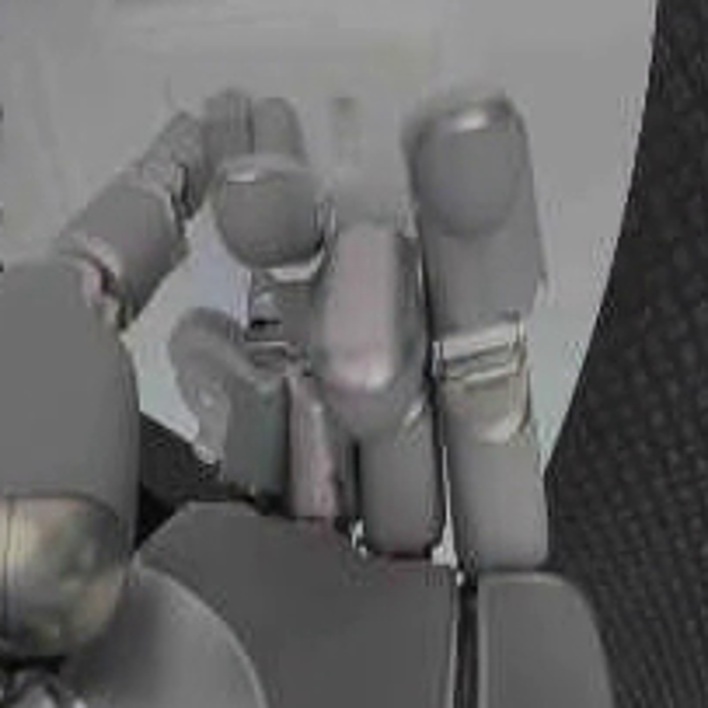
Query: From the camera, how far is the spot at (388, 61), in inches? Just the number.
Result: 4.4
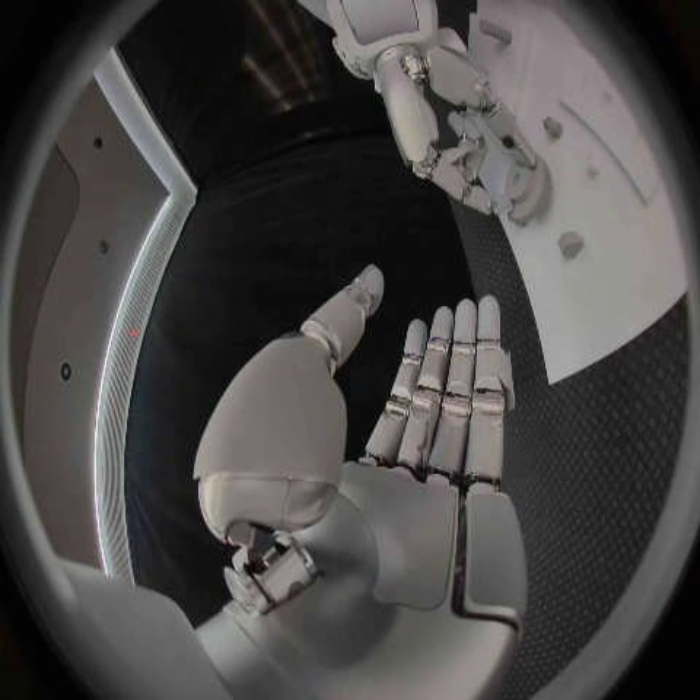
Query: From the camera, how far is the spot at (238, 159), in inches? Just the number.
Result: 48.0
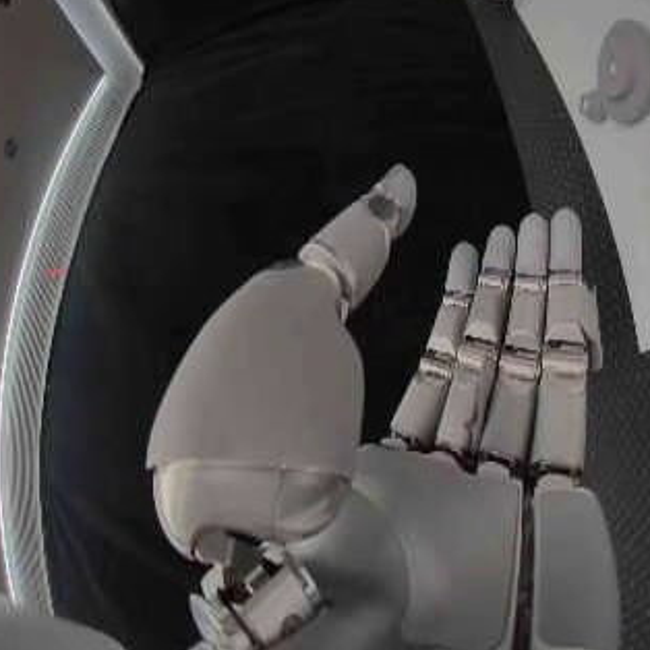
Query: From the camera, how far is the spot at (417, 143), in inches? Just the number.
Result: 27.6
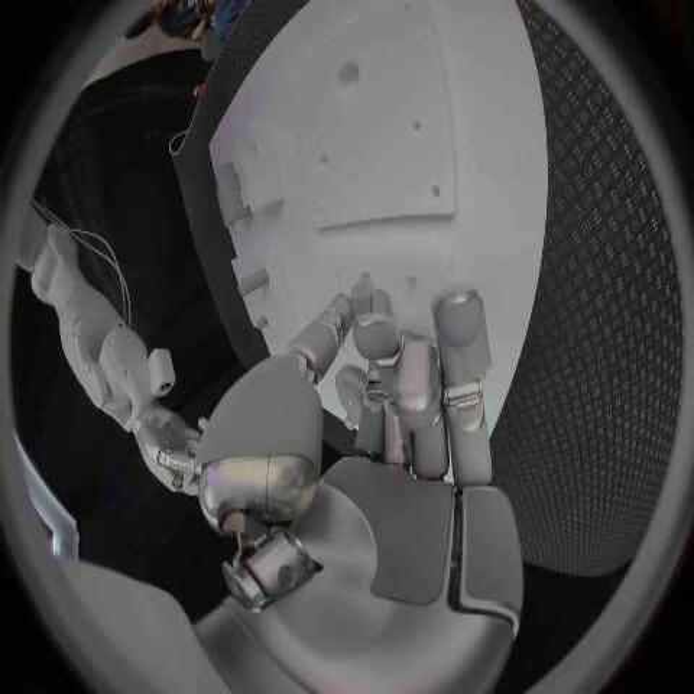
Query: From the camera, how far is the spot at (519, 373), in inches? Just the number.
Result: 4.1
